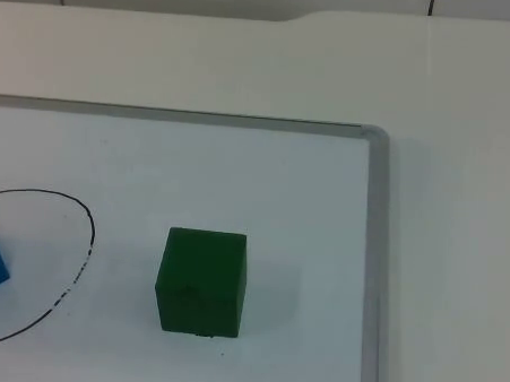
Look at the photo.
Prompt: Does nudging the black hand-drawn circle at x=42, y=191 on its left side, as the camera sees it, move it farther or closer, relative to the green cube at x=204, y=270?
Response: closer

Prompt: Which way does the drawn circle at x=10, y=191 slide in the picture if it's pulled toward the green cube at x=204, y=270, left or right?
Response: right

